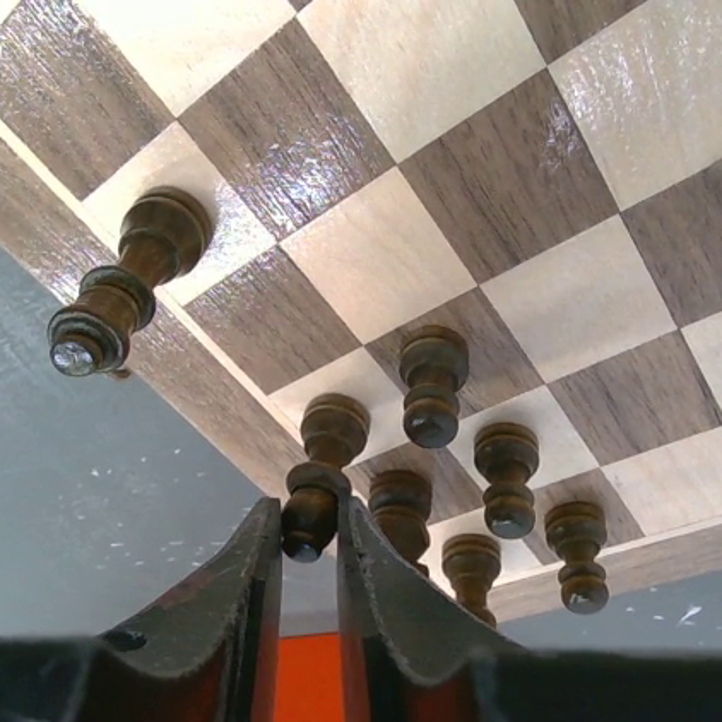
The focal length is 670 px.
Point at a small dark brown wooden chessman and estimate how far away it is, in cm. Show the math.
Pixel: (334, 423)
Endpoints: (293, 470), (349, 486)
Span in pixels = √((349 - 293)² + (486 - 470)²) = 58 px
Actual span ≈ 1.3 cm
Depth = focal length × actual span / span in pixels = 670 × 1.3 / 58 = 15.0 cm
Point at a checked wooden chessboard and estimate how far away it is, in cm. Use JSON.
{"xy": [620, 192], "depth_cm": 12.2}
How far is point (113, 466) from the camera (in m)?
0.235
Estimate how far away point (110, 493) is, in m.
0.246
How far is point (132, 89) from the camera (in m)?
0.123
